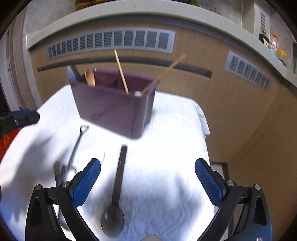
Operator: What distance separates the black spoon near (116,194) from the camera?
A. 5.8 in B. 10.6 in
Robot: A
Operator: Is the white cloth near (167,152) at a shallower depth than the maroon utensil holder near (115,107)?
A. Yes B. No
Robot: B
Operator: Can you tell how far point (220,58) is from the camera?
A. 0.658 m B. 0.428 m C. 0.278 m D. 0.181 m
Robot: C
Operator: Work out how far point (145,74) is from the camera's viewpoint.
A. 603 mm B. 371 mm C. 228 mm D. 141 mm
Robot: B
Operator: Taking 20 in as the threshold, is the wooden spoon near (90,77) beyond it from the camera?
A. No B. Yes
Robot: A
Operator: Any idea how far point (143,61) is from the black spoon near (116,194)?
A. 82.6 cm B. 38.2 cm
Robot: B
